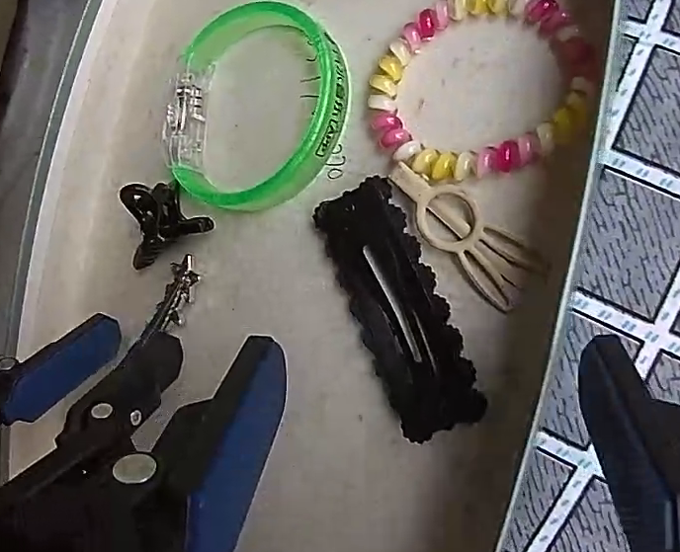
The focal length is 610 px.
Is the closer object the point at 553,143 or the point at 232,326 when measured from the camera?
the point at 553,143

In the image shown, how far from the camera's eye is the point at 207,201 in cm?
21.2

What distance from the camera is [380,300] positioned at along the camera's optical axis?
0.627 ft

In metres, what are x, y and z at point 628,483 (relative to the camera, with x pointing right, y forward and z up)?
(0.044, 0.084, -0.034)

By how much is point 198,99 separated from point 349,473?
0.149m

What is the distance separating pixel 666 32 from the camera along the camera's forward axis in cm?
15.9

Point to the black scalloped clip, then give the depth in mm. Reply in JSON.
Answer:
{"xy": [402, 313], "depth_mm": 188}

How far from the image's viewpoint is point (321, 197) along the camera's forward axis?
0.206m

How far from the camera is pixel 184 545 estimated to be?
0.075 meters

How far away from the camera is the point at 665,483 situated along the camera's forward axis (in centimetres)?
7.2

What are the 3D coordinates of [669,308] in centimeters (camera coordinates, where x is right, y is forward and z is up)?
(9.5, 15.9, -1.2)

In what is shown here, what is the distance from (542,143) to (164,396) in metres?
0.171

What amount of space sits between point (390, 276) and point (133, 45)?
167 mm

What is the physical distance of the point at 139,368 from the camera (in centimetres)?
19.0

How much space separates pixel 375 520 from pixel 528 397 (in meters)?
0.068

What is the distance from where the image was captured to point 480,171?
17.5 cm

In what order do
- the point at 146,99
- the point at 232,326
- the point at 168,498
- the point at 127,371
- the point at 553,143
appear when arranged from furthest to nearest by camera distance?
1. the point at 146,99
2. the point at 232,326
3. the point at 127,371
4. the point at 553,143
5. the point at 168,498

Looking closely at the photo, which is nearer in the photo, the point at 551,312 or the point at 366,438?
the point at 551,312
